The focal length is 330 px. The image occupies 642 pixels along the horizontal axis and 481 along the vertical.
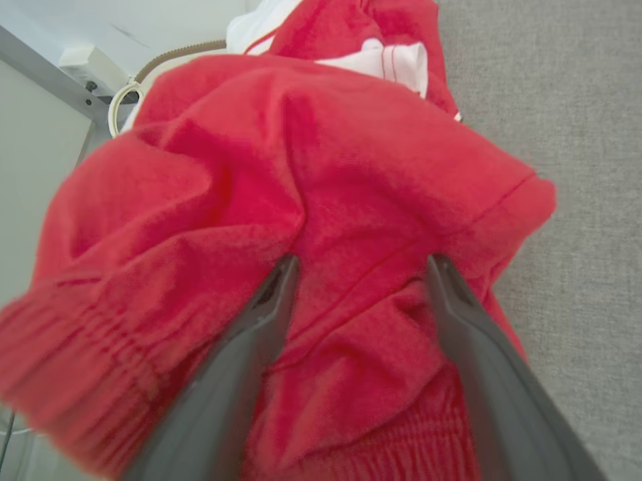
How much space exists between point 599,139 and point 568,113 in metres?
0.015

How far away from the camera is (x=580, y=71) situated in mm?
112

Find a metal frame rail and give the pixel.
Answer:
[25, 59]

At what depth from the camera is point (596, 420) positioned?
77 mm

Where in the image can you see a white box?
(91, 63)

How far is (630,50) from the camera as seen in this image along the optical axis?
108mm

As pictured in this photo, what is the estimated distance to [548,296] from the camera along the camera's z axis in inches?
3.59

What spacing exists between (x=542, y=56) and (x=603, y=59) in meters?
0.023

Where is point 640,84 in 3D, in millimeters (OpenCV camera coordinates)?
(117, -58, 102)

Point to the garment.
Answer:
(332, 167)

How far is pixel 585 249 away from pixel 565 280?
1.2 centimetres

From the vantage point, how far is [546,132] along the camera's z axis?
10.8 centimetres

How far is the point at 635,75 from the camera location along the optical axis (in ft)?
0.342

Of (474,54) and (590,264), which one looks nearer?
(590,264)

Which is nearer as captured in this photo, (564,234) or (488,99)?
(564,234)

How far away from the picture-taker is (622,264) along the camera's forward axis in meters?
0.086

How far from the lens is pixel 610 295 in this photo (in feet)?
0.279

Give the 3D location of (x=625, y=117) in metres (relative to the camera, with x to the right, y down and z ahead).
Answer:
(0.108, -0.044, 0.100)

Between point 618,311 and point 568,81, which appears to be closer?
point 618,311

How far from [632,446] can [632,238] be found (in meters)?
0.061
